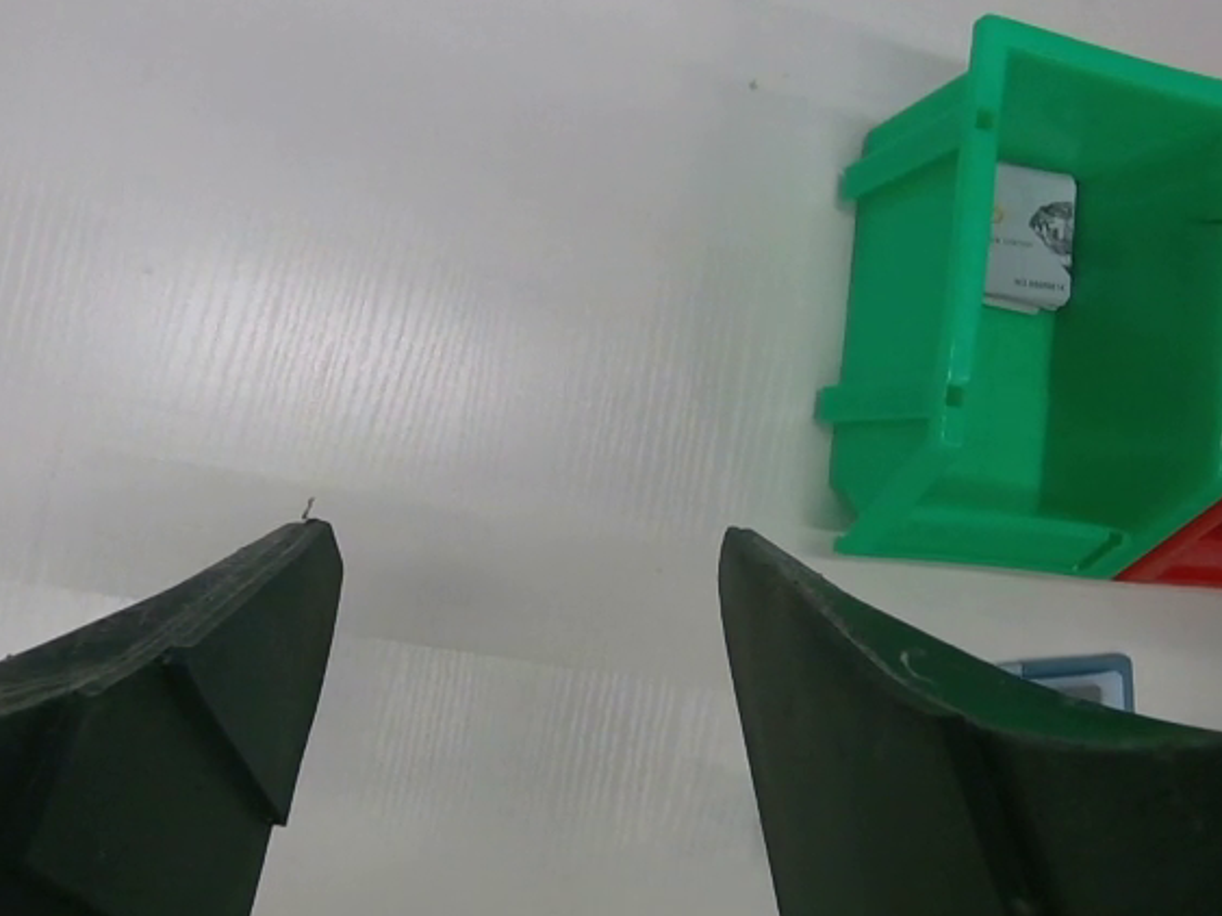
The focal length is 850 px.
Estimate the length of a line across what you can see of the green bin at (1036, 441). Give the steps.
True span ≈ 18.7 cm
Opposite edges: (1015, 567), (1067, 37)
Span in the image = √((1067 − 1015)² + (567 − 37)²) = 533 px
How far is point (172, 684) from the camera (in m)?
0.086
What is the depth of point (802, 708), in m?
0.098
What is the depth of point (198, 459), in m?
0.289
